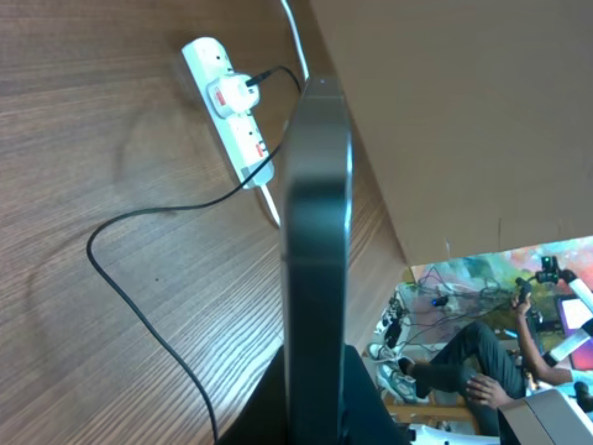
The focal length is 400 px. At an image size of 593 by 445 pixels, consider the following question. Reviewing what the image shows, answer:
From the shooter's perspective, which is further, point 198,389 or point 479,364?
point 479,364

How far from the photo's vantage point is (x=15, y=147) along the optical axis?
356mm

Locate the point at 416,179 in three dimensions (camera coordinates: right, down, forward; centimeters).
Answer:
(26.8, -9.4, 87.3)

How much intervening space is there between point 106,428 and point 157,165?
0.270 metres

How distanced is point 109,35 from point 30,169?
0.604 ft

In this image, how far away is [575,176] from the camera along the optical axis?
0.708m

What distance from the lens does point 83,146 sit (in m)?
0.402

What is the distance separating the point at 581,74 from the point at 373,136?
1.292 ft

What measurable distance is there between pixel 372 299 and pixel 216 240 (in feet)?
1.335

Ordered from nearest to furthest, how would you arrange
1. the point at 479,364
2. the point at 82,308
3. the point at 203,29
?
the point at 82,308
the point at 203,29
the point at 479,364

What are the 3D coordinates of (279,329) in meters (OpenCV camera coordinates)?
(-0.023, 0.153, 0.573)

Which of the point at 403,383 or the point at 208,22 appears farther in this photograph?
the point at 403,383

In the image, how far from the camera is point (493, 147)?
761 millimetres

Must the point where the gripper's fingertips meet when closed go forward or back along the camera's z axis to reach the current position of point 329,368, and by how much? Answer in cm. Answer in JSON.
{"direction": "back", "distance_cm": 3.6}

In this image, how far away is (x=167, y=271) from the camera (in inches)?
17.67

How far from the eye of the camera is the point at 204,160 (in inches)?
20.54

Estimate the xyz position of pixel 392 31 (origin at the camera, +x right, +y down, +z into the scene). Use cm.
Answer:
(18.7, -37.1, 76.7)

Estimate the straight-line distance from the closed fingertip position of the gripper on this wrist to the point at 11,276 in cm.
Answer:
33.6

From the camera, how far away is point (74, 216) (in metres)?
0.383

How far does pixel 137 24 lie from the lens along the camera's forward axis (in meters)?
0.480

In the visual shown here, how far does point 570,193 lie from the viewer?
2.377 feet

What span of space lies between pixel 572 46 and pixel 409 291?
2.239 metres

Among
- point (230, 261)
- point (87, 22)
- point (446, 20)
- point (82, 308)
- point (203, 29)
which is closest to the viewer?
point (82, 308)

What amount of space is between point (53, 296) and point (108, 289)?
0.156ft

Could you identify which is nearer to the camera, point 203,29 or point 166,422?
point 166,422

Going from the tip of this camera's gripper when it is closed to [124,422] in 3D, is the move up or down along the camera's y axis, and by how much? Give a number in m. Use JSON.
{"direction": "down", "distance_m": 0.153}

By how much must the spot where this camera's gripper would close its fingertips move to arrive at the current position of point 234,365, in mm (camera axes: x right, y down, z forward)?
(-80, 141, 400)
